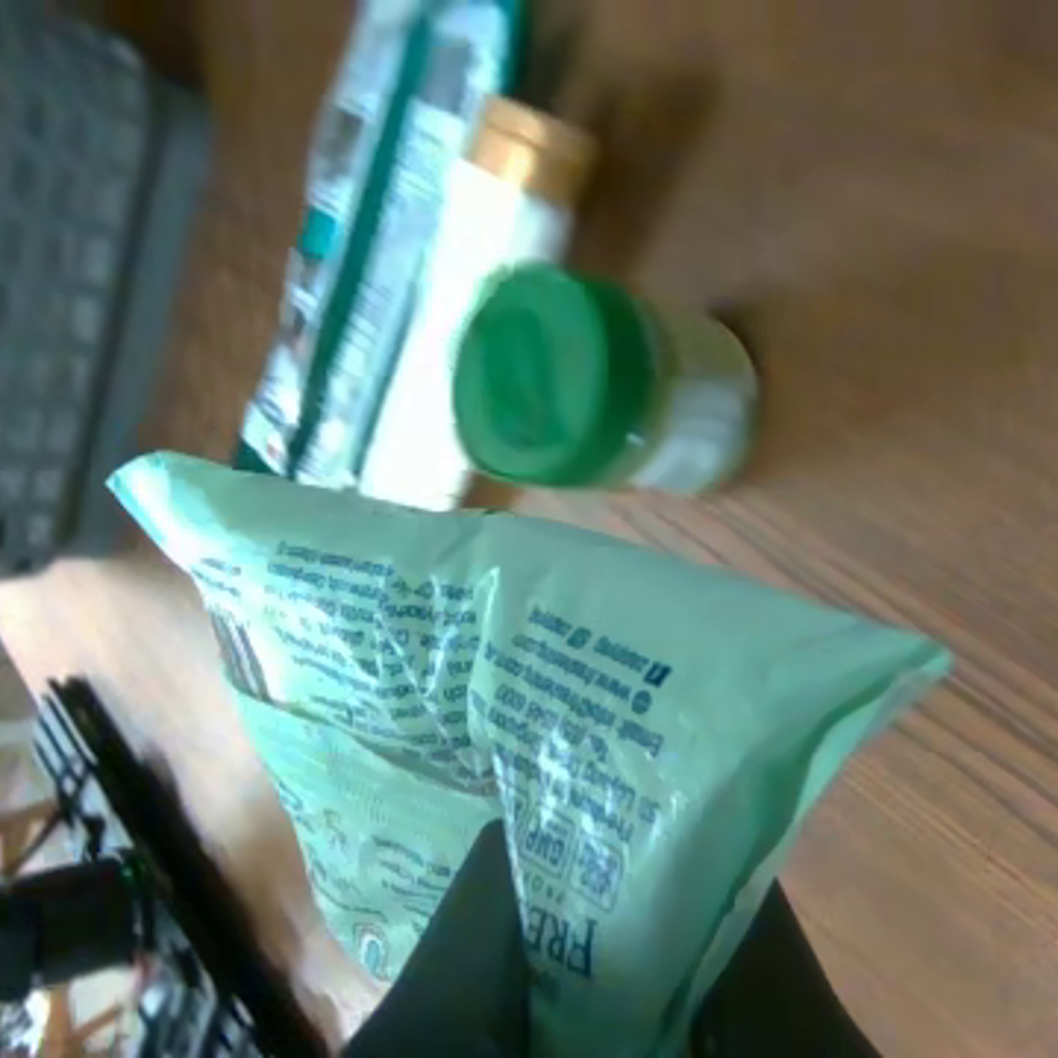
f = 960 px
(1) Width across the jar at 603,383, please. Roughly is fine.
Solution: 6 cm
(2) Determine the length of the jar at 603,383. Roughly is fine.
Solution: 10 cm
(3) what depth is the jar at 603,383 at
Roughly is fine.
Solution: 27 cm
